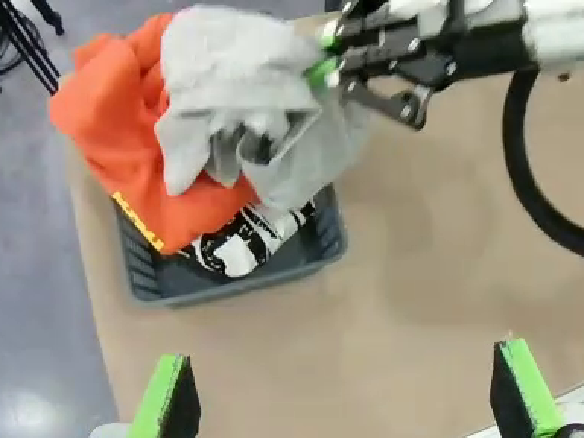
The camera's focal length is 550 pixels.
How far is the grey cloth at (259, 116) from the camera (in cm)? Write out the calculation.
Real size ~ 12.5 cm
Edge pixels: (251, 182), (273, 19)
Size in pixels = sqrt((273 - 251)**2 + (182 - 19)**2) = 164 px
Depth = focal length * real size / size in pixels = 550 * 12.5 / 164 = 41.9 cm
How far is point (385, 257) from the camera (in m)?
0.668
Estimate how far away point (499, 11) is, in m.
0.306
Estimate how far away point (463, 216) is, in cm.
69.6
